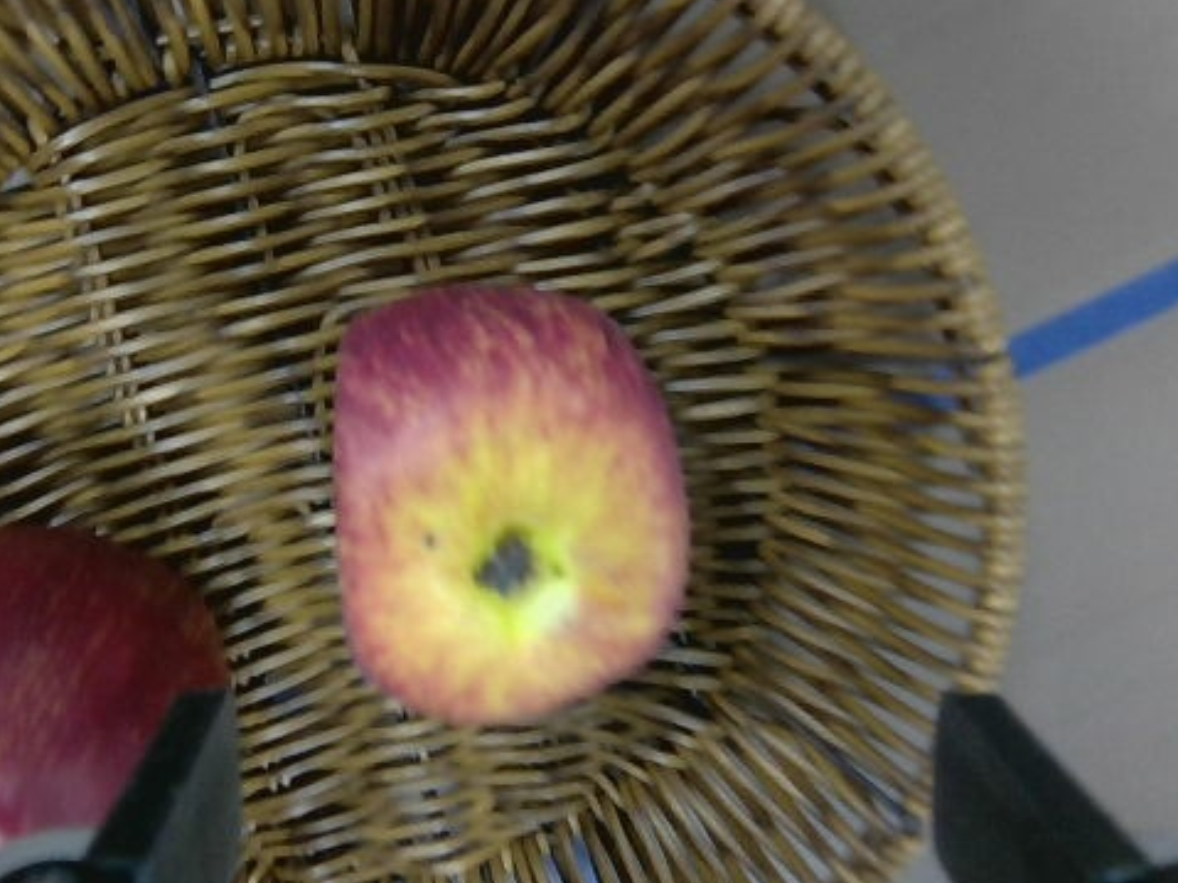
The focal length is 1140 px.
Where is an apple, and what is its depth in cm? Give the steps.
Pixel: (512, 507)
Opposite edges: (510, 286), (510, 724)
Apparent size = 724 − 286 = 438 px
Physical size ≈ 6.9 cm
Distance = focal length × physical size ÷ apparent size = 1140 × 6.9 ÷ 438 = 18.0 cm
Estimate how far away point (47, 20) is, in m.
0.193
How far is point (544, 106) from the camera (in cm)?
21.5
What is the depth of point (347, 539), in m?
0.173
